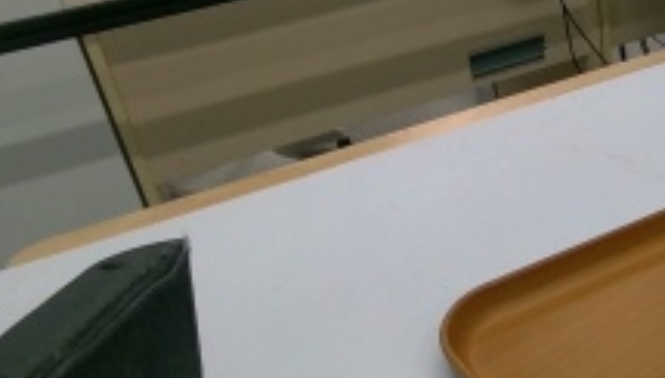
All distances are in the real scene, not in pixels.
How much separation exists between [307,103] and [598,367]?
131.3cm

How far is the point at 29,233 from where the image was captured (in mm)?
1384

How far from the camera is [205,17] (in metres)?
1.387

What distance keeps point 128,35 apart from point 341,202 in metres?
1.074

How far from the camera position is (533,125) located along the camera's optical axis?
0.452 metres

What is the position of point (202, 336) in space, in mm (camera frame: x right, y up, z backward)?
(-56, -65, -303)

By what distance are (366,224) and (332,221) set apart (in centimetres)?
2.4

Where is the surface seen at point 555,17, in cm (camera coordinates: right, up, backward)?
(54.0, 41.6, -158.0)

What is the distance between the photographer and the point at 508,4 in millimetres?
1544

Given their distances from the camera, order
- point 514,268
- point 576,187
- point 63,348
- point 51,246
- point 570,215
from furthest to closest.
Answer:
point 51,246, point 576,187, point 570,215, point 514,268, point 63,348

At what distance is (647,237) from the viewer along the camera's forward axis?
274 mm

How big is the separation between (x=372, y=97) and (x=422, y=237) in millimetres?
1215

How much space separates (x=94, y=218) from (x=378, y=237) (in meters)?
1.167

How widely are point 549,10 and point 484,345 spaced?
149.0 centimetres

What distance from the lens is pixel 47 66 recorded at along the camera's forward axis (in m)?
1.310

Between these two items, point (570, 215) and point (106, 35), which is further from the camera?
point (106, 35)

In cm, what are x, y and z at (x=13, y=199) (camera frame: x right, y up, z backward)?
(-59.2, -2.3, -135.8)

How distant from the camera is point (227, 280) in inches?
13.68

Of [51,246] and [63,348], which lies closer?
[63,348]

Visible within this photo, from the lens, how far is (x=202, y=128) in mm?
1455

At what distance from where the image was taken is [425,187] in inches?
15.66

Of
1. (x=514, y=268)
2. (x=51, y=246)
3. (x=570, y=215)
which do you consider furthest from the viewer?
(x=51, y=246)

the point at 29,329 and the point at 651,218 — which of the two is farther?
the point at 651,218
